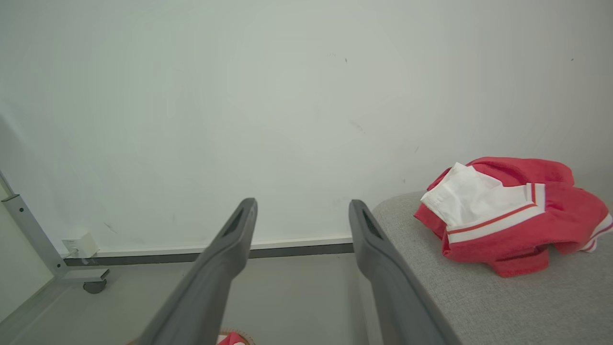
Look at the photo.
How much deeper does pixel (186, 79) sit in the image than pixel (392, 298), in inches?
About 21.5 in.
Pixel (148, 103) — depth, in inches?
About 25.4 in.
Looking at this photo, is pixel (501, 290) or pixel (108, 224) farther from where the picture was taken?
Pixel (108, 224).
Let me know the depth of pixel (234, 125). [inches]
About 25.8 in.
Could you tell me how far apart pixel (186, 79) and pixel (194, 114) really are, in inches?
About 3.5 in.
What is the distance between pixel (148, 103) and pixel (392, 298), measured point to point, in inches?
About 31.1 in.
